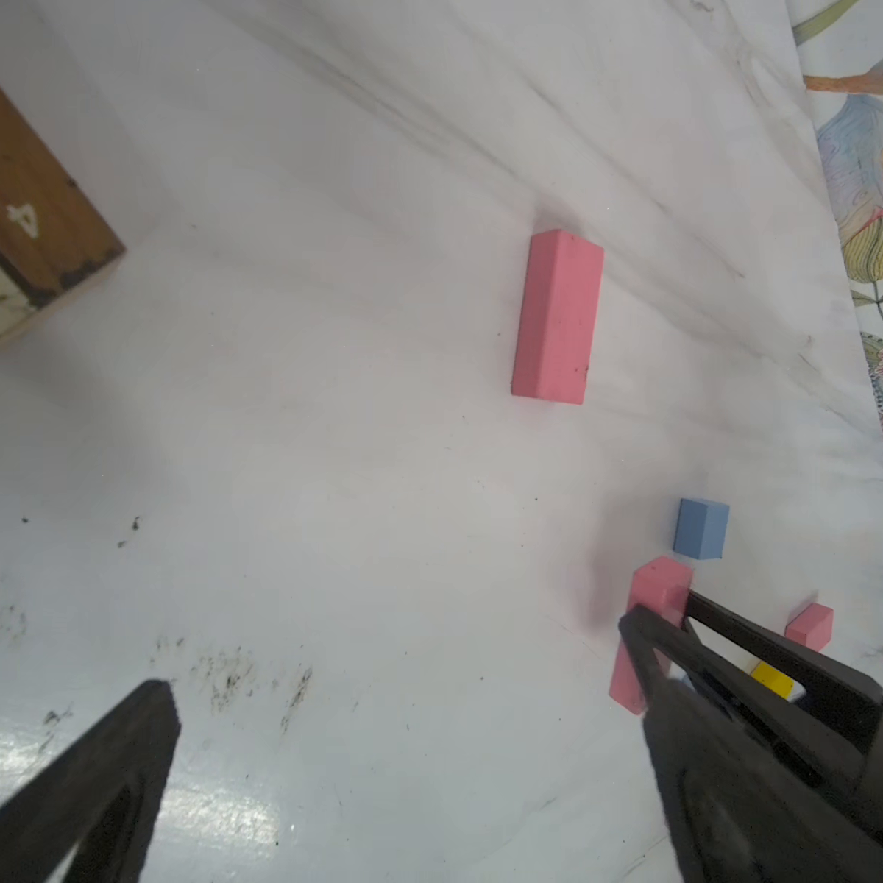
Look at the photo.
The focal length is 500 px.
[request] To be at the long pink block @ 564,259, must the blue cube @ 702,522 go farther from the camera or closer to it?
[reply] closer
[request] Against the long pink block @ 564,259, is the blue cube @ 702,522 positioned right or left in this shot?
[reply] right
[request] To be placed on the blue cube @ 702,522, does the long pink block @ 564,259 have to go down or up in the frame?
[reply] down
